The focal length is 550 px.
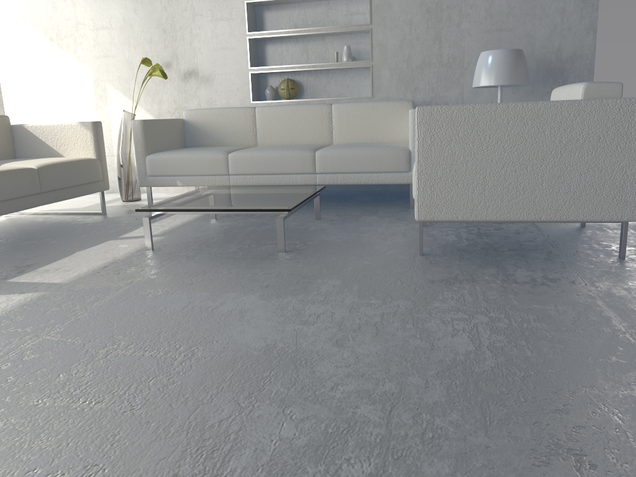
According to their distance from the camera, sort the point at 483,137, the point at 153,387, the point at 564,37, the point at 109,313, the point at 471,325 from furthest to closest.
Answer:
the point at 564,37, the point at 483,137, the point at 109,313, the point at 471,325, the point at 153,387

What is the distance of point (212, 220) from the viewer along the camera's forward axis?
3.20 meters

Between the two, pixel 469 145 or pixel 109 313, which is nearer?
pixel 109 313

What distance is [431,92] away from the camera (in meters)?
3.95

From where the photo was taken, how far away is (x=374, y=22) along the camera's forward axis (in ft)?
12.9

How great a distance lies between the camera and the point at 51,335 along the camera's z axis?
5.07 feet

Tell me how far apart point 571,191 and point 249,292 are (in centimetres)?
122

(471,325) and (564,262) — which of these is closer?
(471,325)

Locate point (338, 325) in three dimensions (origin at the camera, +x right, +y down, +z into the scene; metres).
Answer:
(0.06, 0.24, 1.54)

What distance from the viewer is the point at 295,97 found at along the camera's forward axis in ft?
14.1

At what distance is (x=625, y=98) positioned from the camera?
6.27 feet

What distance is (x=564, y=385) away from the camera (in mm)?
1161

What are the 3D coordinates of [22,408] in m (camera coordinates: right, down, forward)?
(-0.62, 0.36, 1.15)

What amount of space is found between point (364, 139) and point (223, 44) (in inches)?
52.4

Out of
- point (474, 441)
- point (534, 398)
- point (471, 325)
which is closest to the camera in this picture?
point (474, 441)

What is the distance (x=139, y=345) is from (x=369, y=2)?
10.6 feet

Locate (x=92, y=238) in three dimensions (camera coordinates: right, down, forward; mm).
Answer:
(-1165, -2, 2842)

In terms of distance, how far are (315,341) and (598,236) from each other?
1.64 metres

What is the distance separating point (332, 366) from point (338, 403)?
0.17m

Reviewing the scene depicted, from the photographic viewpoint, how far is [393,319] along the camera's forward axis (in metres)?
1.57

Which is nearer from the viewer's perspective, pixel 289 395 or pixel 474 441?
pixel 474 441

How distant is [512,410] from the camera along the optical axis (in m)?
1.07

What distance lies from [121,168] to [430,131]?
2.71 meters
